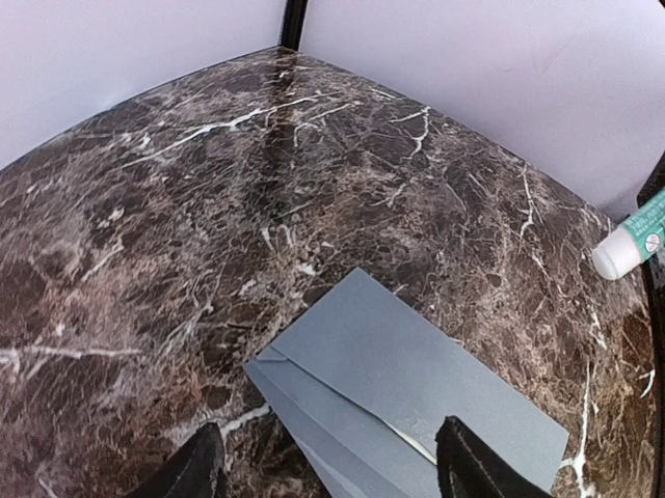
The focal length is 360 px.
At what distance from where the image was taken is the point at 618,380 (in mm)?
246

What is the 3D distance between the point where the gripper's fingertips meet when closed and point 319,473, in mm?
107

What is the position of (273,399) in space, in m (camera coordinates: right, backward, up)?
(-0.029, -0.196, -0.088)

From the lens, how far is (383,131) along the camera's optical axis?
426mm

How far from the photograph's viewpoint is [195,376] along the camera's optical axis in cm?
19.5

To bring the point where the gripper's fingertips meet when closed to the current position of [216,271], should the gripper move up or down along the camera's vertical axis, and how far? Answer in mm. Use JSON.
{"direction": "up", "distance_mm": 39}

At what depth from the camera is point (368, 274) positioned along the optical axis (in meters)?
0.27

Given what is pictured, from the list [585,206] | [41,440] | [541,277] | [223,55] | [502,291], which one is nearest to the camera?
[41,440]

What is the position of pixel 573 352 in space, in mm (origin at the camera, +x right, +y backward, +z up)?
(225, -259, -92)

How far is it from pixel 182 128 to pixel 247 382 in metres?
0.28

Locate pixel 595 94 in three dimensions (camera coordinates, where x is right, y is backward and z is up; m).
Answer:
(0.425, -0.407, 0.243)

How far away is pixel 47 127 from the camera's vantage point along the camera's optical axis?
319 millimetres

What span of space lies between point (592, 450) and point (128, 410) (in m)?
0.34

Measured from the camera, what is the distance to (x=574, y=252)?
0.35 metres

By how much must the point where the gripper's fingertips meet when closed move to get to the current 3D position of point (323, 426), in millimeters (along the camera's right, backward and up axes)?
(-3, -98, -49)

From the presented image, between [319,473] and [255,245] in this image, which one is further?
[255,245]

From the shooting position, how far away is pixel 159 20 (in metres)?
0.38

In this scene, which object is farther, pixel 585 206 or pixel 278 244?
pixel 585 206

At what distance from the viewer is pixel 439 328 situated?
25.2cm

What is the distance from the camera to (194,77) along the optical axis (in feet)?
1.45

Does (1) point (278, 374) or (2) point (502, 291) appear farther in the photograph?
(2) point (502, 291)

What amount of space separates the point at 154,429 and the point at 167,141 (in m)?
0.28

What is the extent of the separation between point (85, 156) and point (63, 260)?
13.6 cm

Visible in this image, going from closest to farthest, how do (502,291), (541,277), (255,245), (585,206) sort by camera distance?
(255,245)
(502,291)
(541,277)
(585,206)

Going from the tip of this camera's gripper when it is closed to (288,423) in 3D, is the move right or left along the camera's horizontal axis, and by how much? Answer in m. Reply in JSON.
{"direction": "left", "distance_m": 0.023}

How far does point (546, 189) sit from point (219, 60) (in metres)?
0.55

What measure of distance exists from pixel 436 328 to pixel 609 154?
0.49 meters
